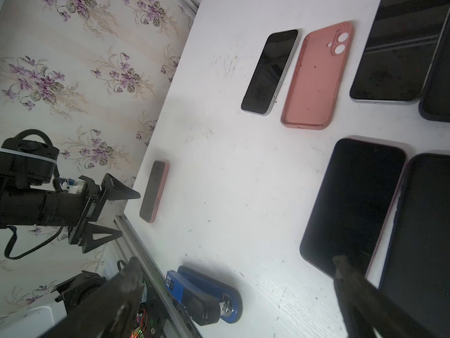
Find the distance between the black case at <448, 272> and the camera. 16.5 cm
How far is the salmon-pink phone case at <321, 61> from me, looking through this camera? 30.1 cm
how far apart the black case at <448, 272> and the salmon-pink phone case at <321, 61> 26.8 cm
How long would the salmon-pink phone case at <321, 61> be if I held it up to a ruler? 15.6 cm
